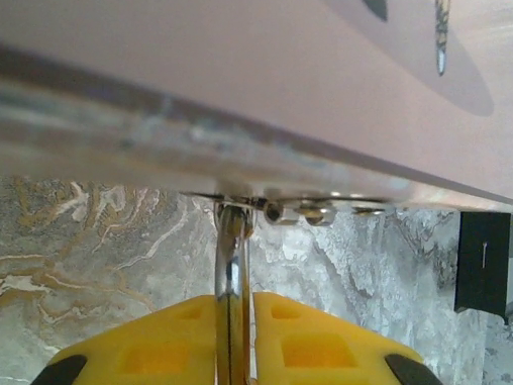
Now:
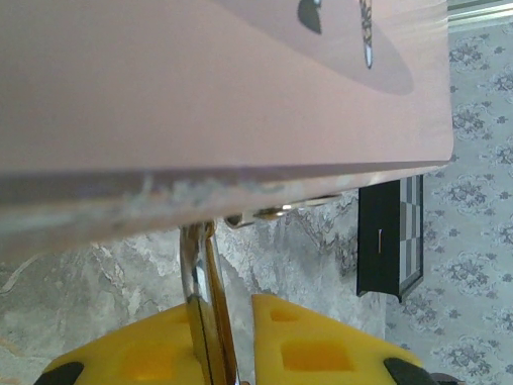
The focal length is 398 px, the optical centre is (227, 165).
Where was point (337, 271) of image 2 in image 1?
[435, 282]
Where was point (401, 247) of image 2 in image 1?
[510, 264]
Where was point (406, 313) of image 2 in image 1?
[511, 340]
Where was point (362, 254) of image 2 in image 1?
[462, 267]
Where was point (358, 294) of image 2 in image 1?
[457, 310]
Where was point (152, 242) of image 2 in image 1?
[262, 229]
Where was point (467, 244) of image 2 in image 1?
out of view
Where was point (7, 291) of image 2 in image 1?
[149, 258]
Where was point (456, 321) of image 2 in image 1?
out of view
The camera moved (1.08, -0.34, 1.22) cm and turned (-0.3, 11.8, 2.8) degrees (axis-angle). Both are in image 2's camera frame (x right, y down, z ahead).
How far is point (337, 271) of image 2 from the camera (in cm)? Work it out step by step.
In image 1: (435, 282)
Lens distortion: small
Corrected for the turn = (435, 282) rotated by (0.3, -11.8, -2.8) degrees = (344, 263)
Shift in y = 263 − 271 = -8 px, too small to triangulate
Depth by eye ≈ 34.9 cm
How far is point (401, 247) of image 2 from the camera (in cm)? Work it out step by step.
In image 1: (510, 264)
Lens distortion: small
Corrected for the turn = (510, 264) rotated by (0.3, -11.8, -2.8) degrees = (405, 240)
Shift in y = 240 − 247 = -7 px, too small to triangulate
Depth by eye ≈ 39.0 cm
